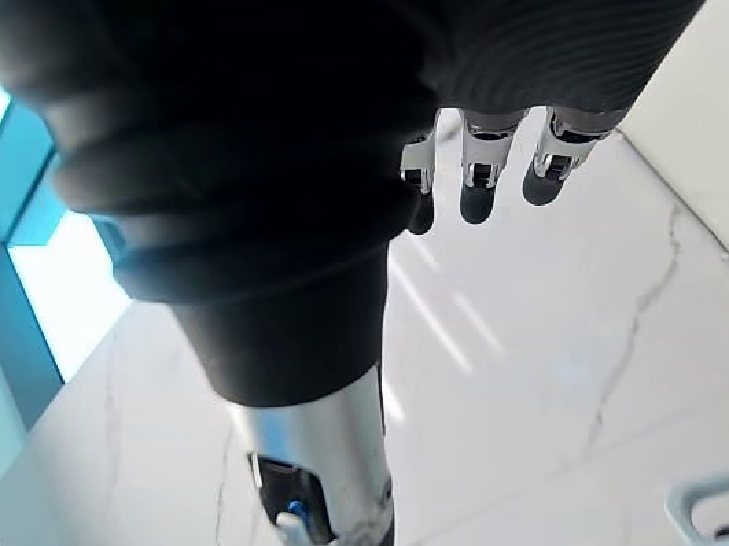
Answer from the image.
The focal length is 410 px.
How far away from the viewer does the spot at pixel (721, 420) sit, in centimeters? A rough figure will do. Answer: It's about 47 centimeters away.
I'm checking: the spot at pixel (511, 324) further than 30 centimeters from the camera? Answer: Yes
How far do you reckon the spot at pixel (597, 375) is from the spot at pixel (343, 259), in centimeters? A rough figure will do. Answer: About 60 centimeters, straight-line.
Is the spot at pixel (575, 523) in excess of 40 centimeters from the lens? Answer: Yes
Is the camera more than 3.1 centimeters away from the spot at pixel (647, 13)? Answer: Yes
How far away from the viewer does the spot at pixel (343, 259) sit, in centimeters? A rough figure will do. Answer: 6 centimeters, roughly.
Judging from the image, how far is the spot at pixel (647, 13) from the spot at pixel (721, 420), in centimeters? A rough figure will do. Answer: 59 centimeters or so.
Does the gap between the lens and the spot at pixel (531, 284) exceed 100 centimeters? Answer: No
